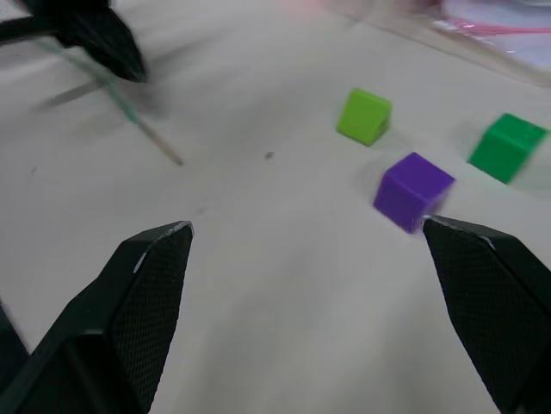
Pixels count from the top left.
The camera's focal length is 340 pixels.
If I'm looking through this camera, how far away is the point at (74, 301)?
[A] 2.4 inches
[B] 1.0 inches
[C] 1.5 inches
A
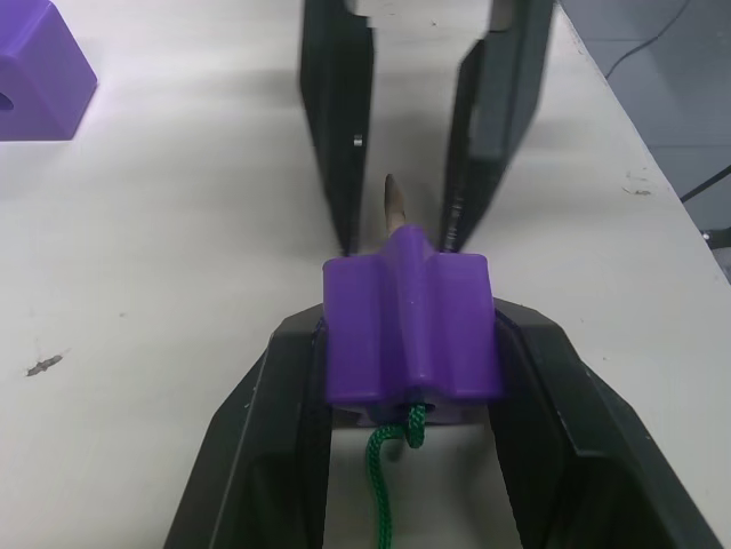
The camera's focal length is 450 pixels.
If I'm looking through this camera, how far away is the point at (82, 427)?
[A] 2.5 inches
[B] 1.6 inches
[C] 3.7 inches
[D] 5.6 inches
C
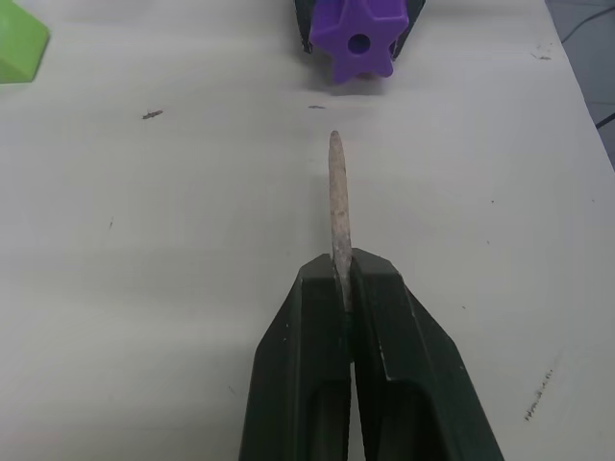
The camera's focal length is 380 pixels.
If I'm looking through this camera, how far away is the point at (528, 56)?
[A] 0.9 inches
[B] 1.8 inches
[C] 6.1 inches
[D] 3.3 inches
C
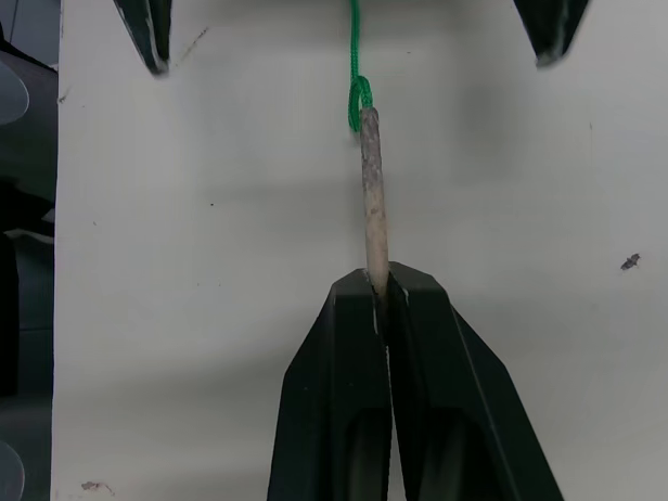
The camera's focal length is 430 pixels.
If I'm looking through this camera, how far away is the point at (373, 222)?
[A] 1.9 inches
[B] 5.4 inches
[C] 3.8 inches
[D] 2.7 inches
C
